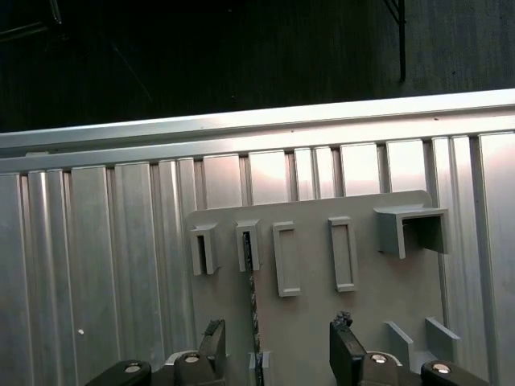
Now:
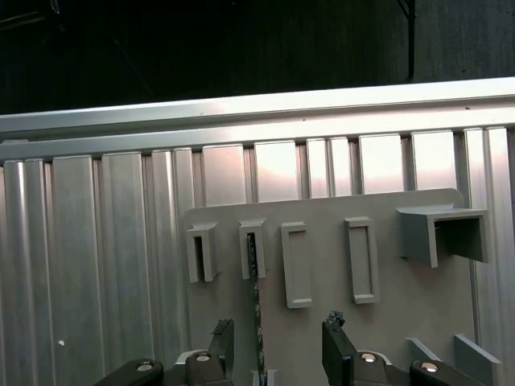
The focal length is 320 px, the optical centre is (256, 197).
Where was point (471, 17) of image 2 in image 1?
[460, 20]
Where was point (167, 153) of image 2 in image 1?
[172, 162]
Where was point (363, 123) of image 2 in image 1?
[343, 134]
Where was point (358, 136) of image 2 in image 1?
[339, 145]
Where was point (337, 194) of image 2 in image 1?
[322, 196]
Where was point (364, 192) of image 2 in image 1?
[346, 195]
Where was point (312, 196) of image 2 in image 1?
[300, 199]
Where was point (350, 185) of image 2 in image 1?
[333, 188]
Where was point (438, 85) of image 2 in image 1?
[409, 100]
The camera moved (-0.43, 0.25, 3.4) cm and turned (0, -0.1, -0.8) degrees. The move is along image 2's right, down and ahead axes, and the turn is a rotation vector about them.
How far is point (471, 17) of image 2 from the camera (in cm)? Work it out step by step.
In image 1: (460, 20)
Lens distortion: small
Without the rotation = (460, 20) rotated by (0, 0.1, 0.8) degrees = (463, 23)
Disparity in x = 463 − 471 = -8 px, too small to triangulate
Estimated depth ≈ 108.7 cm
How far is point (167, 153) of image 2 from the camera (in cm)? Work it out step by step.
In image 1: (172, 162)
Lens distortion: small
Without the rotation = (172, 162) rotated by (0, 0.1, 0.8) degrees = (173, 161)
Disparity in y = 161 − 153 = 8 px, too small to triangulate
Estimated depth ≈ 24.6 cm
